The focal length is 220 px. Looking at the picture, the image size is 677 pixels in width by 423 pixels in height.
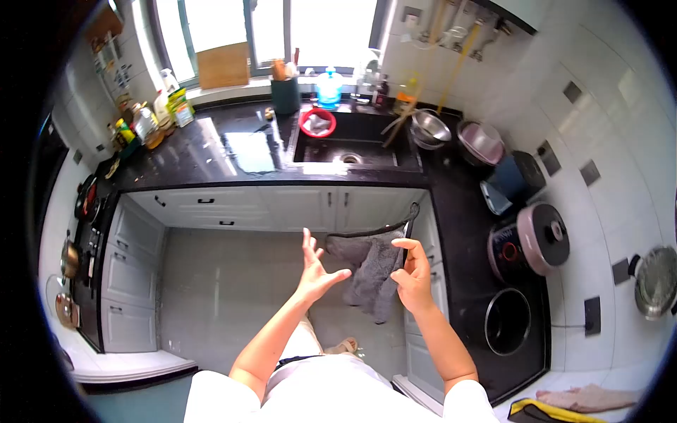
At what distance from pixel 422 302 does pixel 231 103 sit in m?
1.362

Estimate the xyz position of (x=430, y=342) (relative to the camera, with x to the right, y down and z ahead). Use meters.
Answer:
(0.126, 0.237, 0.339)

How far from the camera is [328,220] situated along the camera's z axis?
1.244 m

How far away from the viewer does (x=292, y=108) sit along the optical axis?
0.982m

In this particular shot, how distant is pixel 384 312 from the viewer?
406mm

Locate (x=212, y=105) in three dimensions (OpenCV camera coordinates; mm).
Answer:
(-900, -661, 936)

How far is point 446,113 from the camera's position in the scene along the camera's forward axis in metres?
1.250

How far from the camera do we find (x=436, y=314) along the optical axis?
324 millimetres

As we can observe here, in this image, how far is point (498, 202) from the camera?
85.4cm

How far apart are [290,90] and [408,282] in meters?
1.050

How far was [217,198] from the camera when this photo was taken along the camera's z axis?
3.256ft

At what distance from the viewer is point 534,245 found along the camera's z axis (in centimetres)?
53.9

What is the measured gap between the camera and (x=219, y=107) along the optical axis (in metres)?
0.981

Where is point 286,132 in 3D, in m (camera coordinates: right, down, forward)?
(-0.424, -0.467, 1.092)

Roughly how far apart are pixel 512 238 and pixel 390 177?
1.811 feet

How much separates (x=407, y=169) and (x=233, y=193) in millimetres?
881
